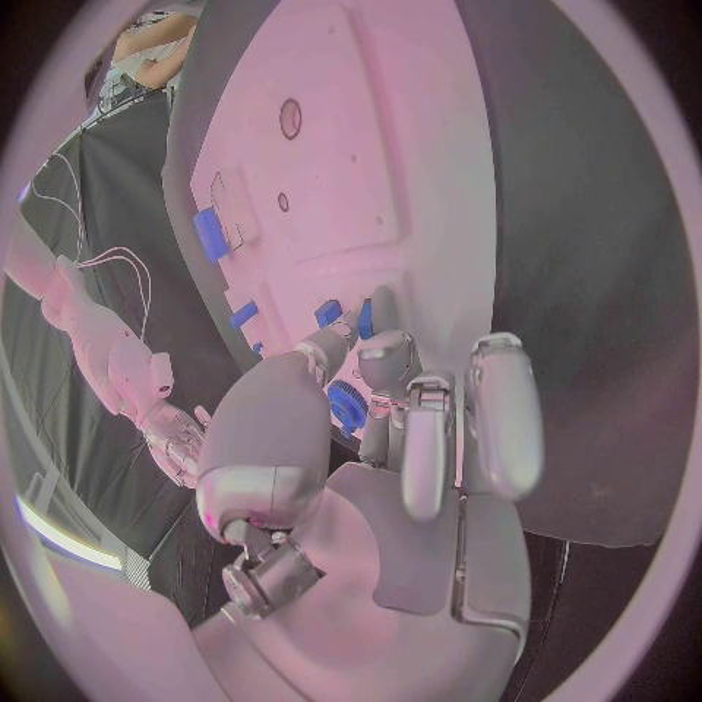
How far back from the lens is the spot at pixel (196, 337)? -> approx. 90.6 centimeters
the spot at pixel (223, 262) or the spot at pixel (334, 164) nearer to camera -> the spot at pixel (334, 164)
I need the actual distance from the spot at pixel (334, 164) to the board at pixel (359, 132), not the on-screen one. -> approx. 2.2 centimeters
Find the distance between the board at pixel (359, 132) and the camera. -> approx. 7.8 centimeters
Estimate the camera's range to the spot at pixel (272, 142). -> approx. 10.8 centimeters
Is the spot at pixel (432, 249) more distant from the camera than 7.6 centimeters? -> yes
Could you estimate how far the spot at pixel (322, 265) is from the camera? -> approx. 15.0 centimeters
